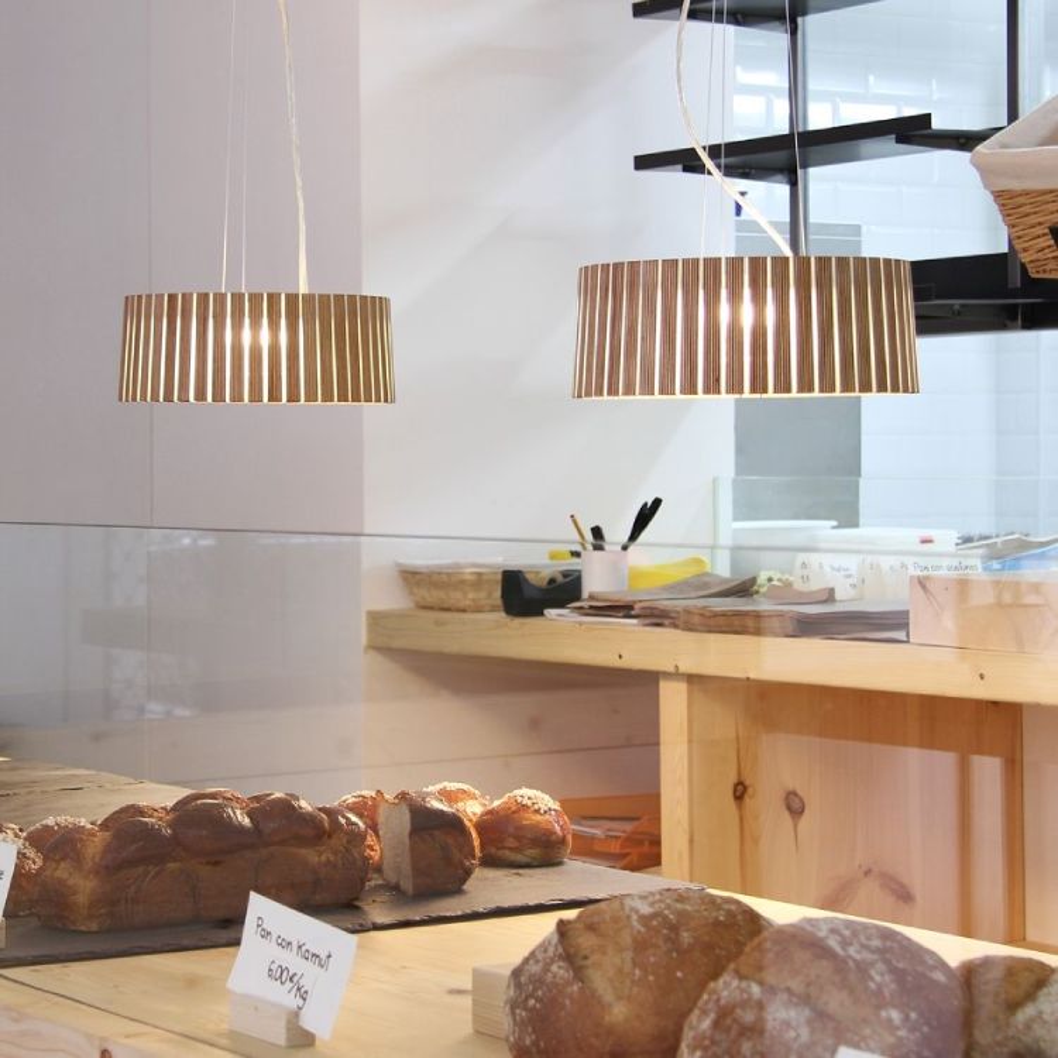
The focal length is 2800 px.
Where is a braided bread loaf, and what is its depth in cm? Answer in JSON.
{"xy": [196, 861], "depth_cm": 260.5}
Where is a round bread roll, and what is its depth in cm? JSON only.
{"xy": [524, 831], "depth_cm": 250.2}
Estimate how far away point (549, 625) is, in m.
2.474
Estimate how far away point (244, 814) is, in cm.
265.8
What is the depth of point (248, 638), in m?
2.860
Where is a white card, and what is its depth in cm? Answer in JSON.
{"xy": [294, 962], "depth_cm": 234.6}
